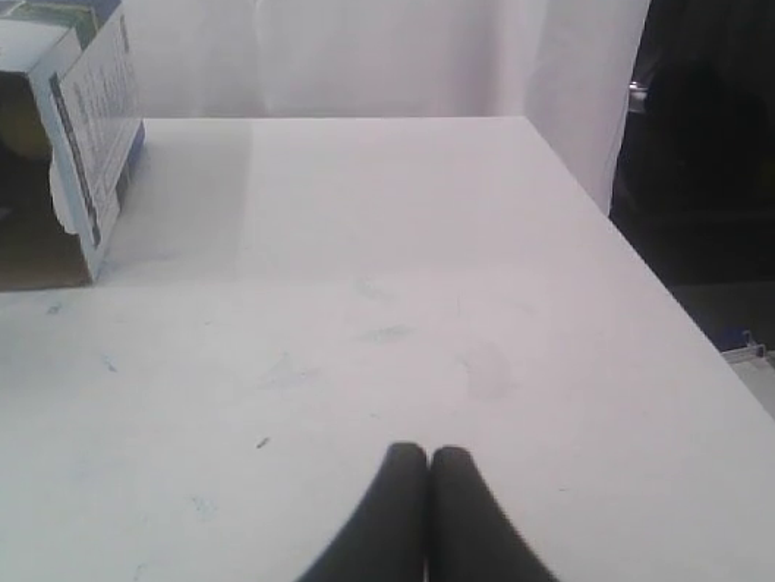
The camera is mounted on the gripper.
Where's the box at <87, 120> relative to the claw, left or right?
left

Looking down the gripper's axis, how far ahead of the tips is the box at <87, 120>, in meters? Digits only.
0.381

